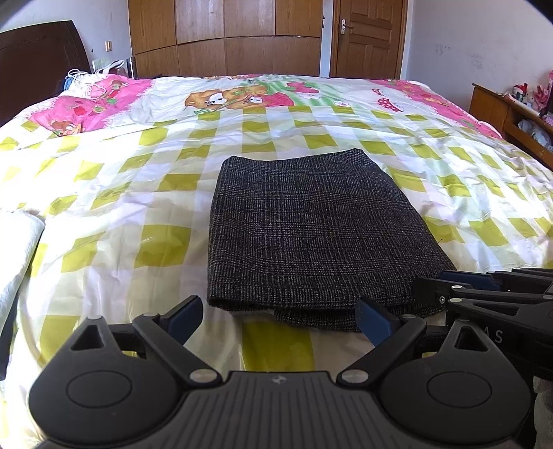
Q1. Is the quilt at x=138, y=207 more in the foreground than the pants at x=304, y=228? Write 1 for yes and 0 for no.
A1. 0

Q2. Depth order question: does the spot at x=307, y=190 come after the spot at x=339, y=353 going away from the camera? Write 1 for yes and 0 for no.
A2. 1

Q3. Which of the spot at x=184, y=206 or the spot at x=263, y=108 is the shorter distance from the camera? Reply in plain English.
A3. Looks like the spot at x=184, y=206.

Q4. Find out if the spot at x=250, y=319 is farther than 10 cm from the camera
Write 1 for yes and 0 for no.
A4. 1

